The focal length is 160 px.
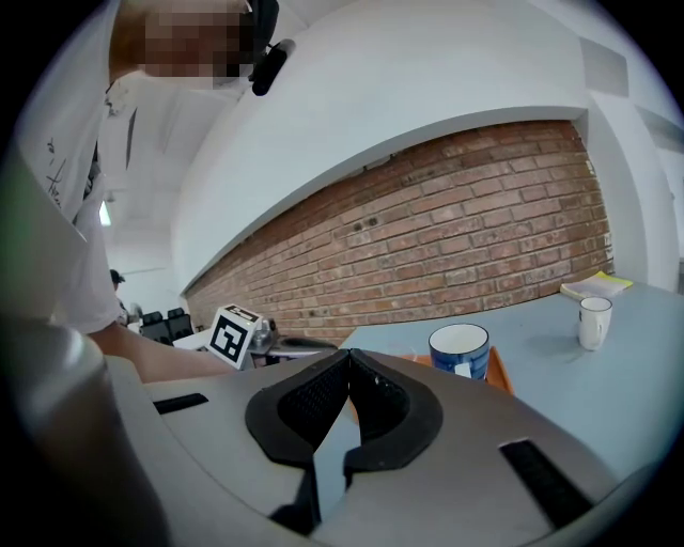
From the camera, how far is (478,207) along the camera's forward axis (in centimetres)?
45.4

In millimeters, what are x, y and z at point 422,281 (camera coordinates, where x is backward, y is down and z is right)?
(-582, 36, 285)

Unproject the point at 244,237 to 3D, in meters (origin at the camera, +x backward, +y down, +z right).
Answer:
(-0.999, -0.237, -0.715)

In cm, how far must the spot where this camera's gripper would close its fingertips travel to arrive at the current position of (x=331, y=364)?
1.8

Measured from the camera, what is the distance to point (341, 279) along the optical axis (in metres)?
0.74

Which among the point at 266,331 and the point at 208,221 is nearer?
the point at 266,331

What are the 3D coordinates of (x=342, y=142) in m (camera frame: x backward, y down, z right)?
(-0.510, -0.482, -0.019)

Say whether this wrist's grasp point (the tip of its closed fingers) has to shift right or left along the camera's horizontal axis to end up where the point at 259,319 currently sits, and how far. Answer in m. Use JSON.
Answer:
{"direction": "left", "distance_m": 0.134}

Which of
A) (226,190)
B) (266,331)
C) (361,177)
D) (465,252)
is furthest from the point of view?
(226,190)

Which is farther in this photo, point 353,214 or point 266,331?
point 353,214

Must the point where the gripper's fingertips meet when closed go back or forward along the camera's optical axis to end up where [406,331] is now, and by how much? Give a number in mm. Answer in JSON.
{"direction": "forward", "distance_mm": 452}

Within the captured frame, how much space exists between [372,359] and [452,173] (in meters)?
0.67

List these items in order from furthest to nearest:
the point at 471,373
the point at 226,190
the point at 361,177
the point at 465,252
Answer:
the point at 226,190, the point at 361,177, the point at 465,252, the point at 471,373

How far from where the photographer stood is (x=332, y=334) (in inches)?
32.04

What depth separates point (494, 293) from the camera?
46.2 cm

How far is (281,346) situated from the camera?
227 mm

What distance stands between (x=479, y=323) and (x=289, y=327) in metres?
0.99

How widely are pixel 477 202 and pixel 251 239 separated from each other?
1283mm

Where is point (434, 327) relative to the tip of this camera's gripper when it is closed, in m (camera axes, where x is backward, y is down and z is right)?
(-0.413, 0.144, 0.315)

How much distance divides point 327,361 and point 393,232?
590mm

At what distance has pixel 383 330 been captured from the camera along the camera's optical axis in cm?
62.2

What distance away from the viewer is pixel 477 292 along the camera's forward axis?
1.613ft

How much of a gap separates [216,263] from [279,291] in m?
1.08

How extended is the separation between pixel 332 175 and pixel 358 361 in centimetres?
67.5

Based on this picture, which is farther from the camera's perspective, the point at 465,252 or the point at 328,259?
the point at 328,259

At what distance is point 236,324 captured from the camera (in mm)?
188

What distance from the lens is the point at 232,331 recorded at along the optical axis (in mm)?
185
